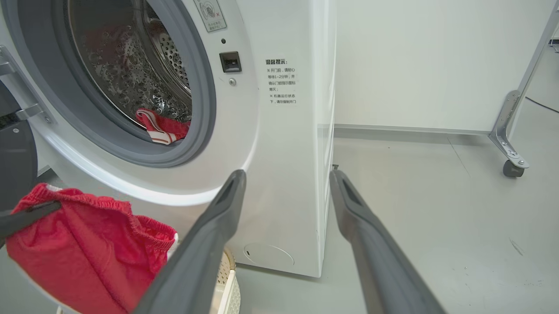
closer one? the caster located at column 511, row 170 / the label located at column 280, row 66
The label is the nearer one.
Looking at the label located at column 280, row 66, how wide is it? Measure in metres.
0.031 metres
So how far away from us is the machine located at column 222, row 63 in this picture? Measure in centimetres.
About 23.9 centimetres.
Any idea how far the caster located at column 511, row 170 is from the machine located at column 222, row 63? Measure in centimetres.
approx 91.2 centimetres
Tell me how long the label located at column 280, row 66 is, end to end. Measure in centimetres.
I'd say 4.5 centimetres.
